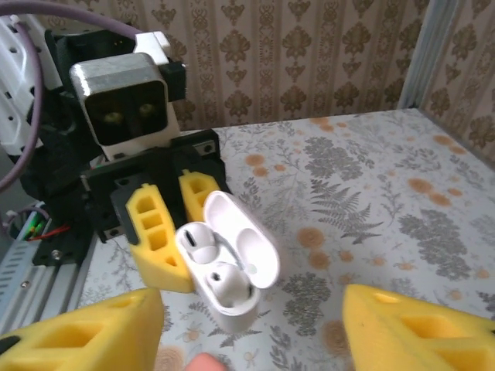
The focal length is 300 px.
Q1. Hey, in this wrist-cam shot, is the charging case at pixel (x=227, y=216) down or up from the earbud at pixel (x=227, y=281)?
(1) up (2) down
A1. 1

Q2. Is the earbud less wide than 0.03 m?
(1) Yes (2) No
A2. 1

